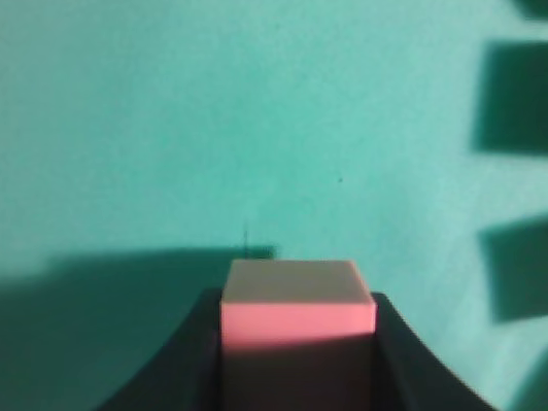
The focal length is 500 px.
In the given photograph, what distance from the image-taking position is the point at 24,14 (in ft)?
0.42

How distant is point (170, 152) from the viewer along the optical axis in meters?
0.14

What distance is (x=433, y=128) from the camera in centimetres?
14.2

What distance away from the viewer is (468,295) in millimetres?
154

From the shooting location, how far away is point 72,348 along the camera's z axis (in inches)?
5.78

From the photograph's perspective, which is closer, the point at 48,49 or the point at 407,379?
the point at 407,379

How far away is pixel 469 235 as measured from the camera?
0.15 m

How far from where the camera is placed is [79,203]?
0.14 metres

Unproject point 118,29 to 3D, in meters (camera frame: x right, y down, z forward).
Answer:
(-0.040, -0.046, 0.131)

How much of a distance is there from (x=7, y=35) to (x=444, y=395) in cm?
12.8

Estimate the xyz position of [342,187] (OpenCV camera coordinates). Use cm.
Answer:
(2.0, -0.5, 14.3)

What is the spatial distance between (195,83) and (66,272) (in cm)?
6.2

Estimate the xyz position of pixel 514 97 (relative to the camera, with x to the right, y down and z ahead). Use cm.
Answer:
(6.9, -3.1, 14.1)

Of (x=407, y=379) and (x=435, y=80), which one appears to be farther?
(x=435, y=80)

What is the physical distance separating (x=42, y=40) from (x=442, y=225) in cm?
12.0

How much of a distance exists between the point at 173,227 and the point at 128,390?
6.6cm

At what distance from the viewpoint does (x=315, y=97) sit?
138 mm

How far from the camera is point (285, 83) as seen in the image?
136 millimetres

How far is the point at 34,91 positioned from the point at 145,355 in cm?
7.8

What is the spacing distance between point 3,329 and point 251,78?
0.10 meters
